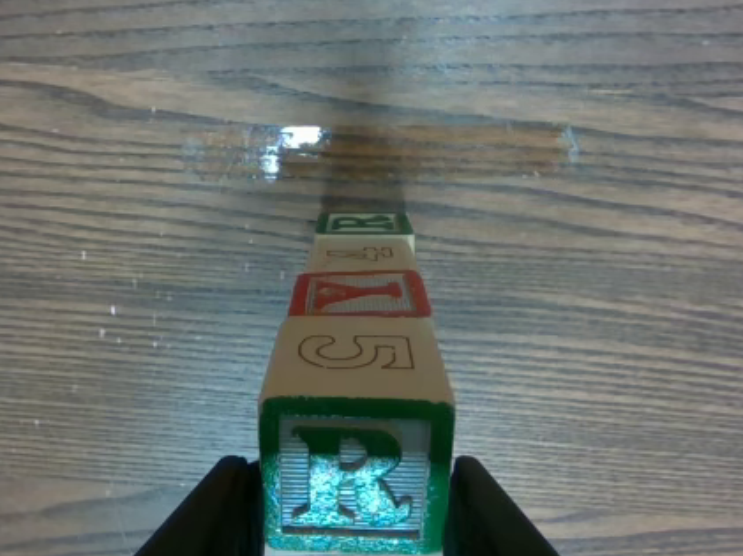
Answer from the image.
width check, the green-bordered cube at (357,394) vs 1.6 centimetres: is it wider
Yes
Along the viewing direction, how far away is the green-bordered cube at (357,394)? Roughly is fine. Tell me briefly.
In camera coordinates, the green-bordered cube at (357,394) has a depth of 9 centimetres.
